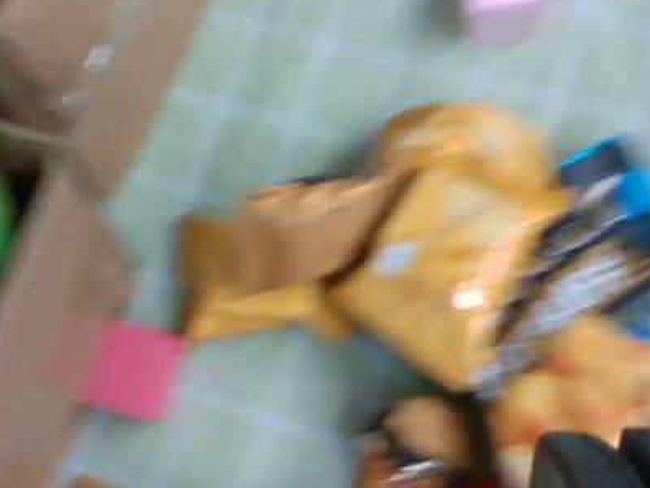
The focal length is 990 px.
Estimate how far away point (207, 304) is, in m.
0.492
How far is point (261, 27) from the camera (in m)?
0.587
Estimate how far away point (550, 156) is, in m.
0.533
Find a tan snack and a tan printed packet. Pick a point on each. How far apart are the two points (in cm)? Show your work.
Tan snack: at (480, 133), depth ≈ 48.9 cm
Tan printed packet: at (434, 286), depth ≈ 44.6 cm
Difference across the image ≈ 8.0 cm
Depth difference = 48.9 − 44.6 = 4.3 cm
Distance = √(difference across the image² + depth difference²) = √(8.0² + 4.3²) = 9.1 cm
